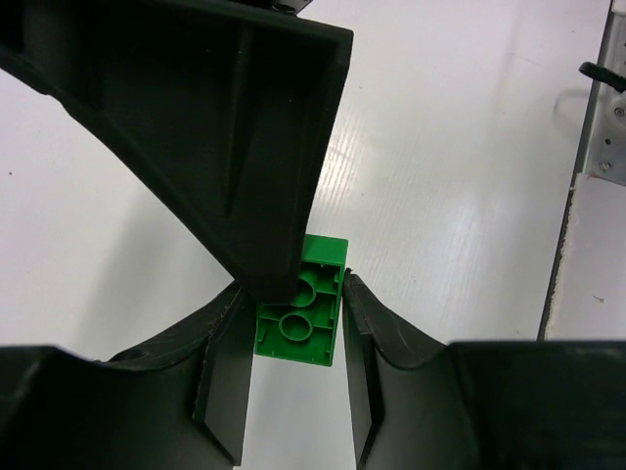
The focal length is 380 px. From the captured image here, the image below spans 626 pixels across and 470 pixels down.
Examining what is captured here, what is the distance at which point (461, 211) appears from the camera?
38.3 cm

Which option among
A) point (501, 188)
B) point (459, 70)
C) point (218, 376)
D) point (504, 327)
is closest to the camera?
point (218, 376)

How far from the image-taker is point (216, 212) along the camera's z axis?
105 mm

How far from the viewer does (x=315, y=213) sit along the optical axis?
0.38 metres

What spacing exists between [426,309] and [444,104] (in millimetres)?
217

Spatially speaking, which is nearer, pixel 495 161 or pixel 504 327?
pixel 504 327

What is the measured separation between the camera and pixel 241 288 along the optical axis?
12.5 centimetres

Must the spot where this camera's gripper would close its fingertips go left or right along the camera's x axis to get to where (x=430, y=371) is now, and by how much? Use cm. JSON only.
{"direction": "right", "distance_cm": 1.9}

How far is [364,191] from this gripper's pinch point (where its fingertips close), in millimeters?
249

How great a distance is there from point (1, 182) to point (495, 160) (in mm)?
497

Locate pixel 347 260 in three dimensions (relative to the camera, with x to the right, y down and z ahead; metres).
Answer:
(0.030, 0.024, 0.369)

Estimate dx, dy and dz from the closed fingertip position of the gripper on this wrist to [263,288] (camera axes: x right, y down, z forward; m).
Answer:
(-0.009, -0.002, -0.033)

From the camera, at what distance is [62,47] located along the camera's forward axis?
7.8 cm

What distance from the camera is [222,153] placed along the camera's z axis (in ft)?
0.33

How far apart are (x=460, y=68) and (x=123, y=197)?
0.38 m

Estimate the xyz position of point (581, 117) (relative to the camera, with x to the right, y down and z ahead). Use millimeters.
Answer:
(285, -127, 409)

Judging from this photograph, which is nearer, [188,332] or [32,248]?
[188,332]

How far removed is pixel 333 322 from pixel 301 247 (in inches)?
1.55

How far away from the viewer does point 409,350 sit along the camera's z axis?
75 mm

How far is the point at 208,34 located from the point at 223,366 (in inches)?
3.12

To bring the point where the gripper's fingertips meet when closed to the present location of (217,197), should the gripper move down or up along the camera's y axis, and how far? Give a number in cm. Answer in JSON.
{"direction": "up", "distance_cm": 2.9}

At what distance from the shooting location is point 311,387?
343 millimetres

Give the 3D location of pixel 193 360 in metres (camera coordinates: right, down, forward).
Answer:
(-0.023, 0.023, 0.071)

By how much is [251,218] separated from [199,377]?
47 mm

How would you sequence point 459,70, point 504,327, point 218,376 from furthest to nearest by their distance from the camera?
1. point 459,70
2. point 504,327
3. point 218,376

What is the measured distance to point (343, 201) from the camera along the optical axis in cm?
38.1

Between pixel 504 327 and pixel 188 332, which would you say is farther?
pixel 504 327
